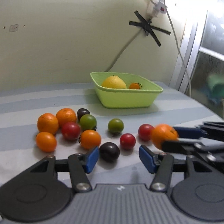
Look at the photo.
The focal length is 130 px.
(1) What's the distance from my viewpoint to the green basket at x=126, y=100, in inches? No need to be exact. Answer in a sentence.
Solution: The green basket at x=126, y=100 appears at a camera distance of 11 inches.
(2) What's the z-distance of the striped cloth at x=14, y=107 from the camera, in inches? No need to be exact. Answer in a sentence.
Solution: Looking through the camera, the striped cloth at x=14, y=107 is about 10 inches away.
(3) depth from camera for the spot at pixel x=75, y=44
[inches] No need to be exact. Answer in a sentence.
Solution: The distance from the camera to the spot at pixel x=75, y=44 is 15 inches.
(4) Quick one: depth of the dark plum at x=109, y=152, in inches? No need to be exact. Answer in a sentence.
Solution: The dark plum at x=109, y=152 sits 6 inches from the camera.
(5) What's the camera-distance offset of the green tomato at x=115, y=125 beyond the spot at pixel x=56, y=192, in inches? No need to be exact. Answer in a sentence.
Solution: The front-to-back separation from the spot at pixel x=56, y=192 back to the green tomato at x=115, y=125 is 7 inches.
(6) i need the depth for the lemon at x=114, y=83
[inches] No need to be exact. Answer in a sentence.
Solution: The lemon at x=114, y=83 appears at a camera distance of 12 inches.
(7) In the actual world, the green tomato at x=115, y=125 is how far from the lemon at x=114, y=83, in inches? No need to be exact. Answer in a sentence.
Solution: A straight line from the green tomato at x=115, y=125 to the lemon at x=114, y=83 would be 5 inches long.
